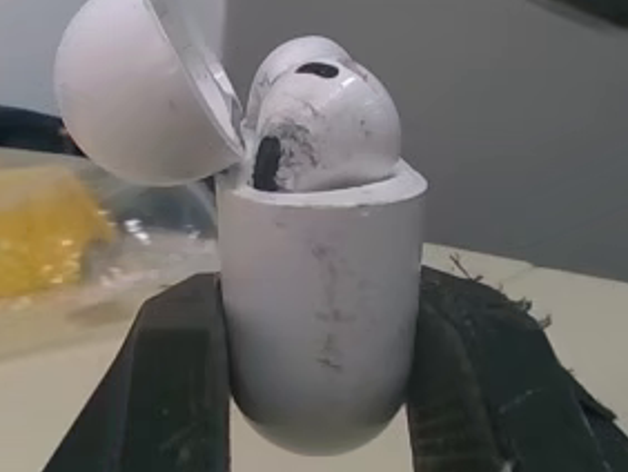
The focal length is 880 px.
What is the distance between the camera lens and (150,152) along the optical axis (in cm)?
8.3

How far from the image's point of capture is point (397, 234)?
81mm

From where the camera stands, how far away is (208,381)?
72 millimetres

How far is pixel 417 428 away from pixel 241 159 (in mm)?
32

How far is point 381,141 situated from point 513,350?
0.074ft

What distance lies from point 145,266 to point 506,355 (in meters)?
0.464

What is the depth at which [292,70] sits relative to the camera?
3.26 inches

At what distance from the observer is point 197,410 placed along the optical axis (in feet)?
0.225

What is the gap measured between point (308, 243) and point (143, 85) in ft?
0.072

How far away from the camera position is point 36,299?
18.41 inches

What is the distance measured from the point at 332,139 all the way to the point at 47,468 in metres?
0.038

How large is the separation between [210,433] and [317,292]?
1.9 centimetres

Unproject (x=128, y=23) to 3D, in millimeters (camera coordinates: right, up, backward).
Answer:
(-18, 20, -80)

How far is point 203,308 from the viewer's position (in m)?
0.085

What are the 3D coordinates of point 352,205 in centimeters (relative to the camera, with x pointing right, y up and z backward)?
(0.3, 0.3, -7.7)

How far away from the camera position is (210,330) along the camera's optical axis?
80 millimetres

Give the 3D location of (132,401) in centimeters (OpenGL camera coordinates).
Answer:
(-1.5, -1.4, -7.0)

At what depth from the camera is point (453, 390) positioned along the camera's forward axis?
0.075m
